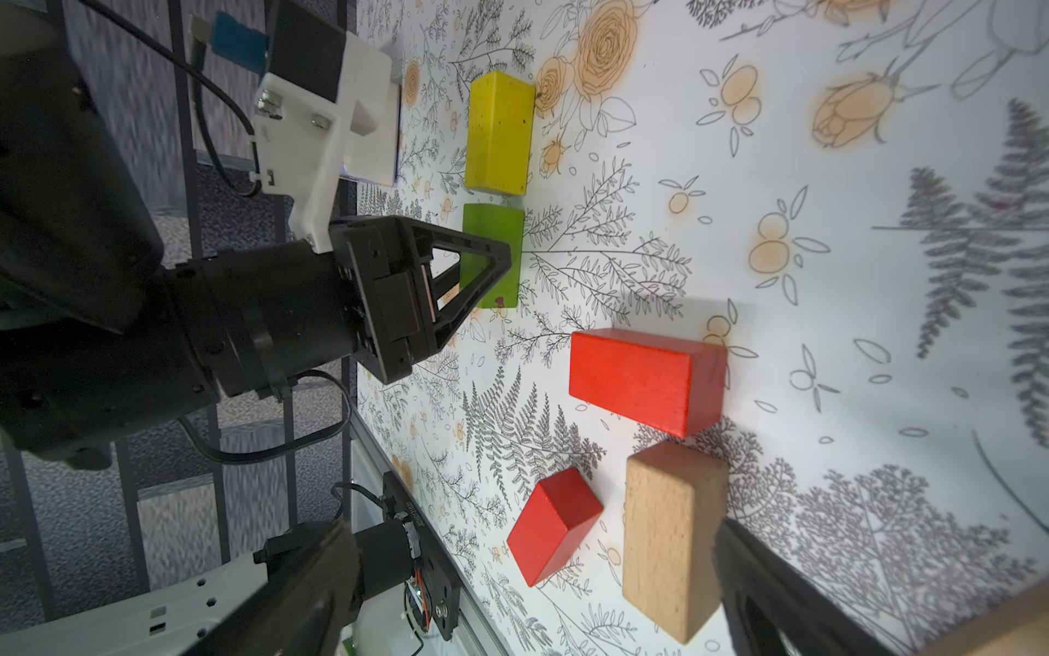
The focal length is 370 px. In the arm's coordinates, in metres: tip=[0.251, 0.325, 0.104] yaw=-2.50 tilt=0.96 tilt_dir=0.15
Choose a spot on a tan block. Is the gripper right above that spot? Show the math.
Tan block: pixel (675, 479)
Spot straight below the gripper: (680, 466)
Gap right in the picture ≈ 0.002 m
Gap up in the picture ≈ -0.003 m
Picture right, in the arm's axes = (cos(yaw), sin(yaw)) = (cos(-2.50), sin(-2.50)) = (-0.801, -0.598)
Picture up, in the arm's axes = (-sin(yaw), cos(yaw)) = (0.598, -0.801)
Move = gap right × picture right + gap up × picture up = 0.002 × (-0.801, -0.598) + (-0.003) × (0.598, -0.801) = (-0.003, 0.001) m
New position = tip + move = (0.251, 0.325) + (-0.003, 0.001) = (0.248, 0.326) m
Distance to move = √((-0.003)² + 0.001²) = 0.003 m
Lined up (within 0.02 m)? 0.003 < 0.02, so yes
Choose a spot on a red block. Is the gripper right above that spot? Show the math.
Red block: pixel (653, 379)
Spot straight below the gripper: (680, 466)
Gap right in the picture ≈ -0.008 m
Gap up in the picture ≈ 0.031 m
Picture right, in the arm's axes = (cos(yaw), sin(yaw)) = (cos(-2.50), sin(-2.50)) = (-0.801, -0.598)
Picture up, in the arm's axes = (-sin(yaw), cos(yaw)) = (0.598, -0.801)
Move = gap right × picture right + gap up × picture up = -0.008 × (-0.801, -0.598) + 0.031 × (0.598, -0.801) = (0.025, -0.020) m
New position = tip + move = (0.251, 0.325) + (0.025, -0.020) = (0.276, 0.305) m
Distance to move = √(0.025² + (-0.020)²) = 0.032 m
Lined up (within 0.02 m)? 0.032 ≥ 0.02, so no
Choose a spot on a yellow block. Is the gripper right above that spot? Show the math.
Yellow block: pixel (500, 97)
Spot straight below the gripper: (680, 466)
Gap right in the picture ≈ -0.114 m
Gap up in the picture ≈ 0.169 m
Picture right, in the arm's axes = (cos(yaw), sin(yaw)) = (cos(-2.50), sin(-2.50)) = (-0.801, -0.598)
Picture up, in the arm's axes = (-sin(yaw), cos(yaw)) = (0.598, -0.801)
Move = gap right × picture right + gap up × picture up = -0.114 × (-0.801, -0.598) + 0.169 × (0.598, -0.801) = (0.192, -0.067) m
New position = tip + move = (0.251, 0.325) + (0.192, -0.067) = (0.443, 0.258) m
Distance to move = √(0.192² + (-0.067)²) = 0.203 m
Lined up (within 0.02 m)? 0.203 ≥ 0.02, so no
